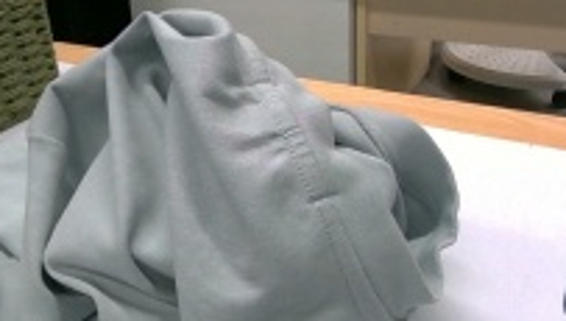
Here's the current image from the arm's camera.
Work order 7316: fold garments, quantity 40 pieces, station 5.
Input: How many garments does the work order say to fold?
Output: The work order says to fold 40 pieces.
Input: what's the real distance the shirt at [213, 210] to pixel [358, 104]
(in metres) No need to be exact.
Output: Just about 0.36 m.
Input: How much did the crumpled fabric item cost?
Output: Can't tell from the photo.
Input: Tell me if pixel [255, 274] is farther away than pixel [503, 202].
Output: no
Input: What distance is the shirt at [213, 210] from the camera at, in metres? No need to be exact.
Output: It's 0.19 m away.
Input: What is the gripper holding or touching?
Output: No gripper can be seen in the photo, so there's no sign of it holding or touching anything.
Input: Camera distance of pixel [246, 249], in metres? No need to be exact.
Output: Approximately 0.19 m.
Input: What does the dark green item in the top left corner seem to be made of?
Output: It seems to be made of a woven or braided material, such as cord or wicker.
